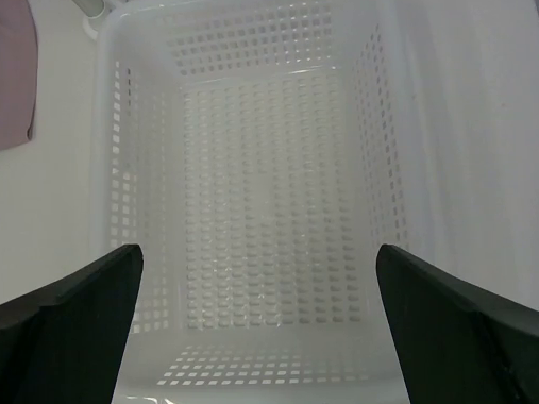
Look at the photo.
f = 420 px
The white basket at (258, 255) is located 268 mm from the end effector's fingertips.
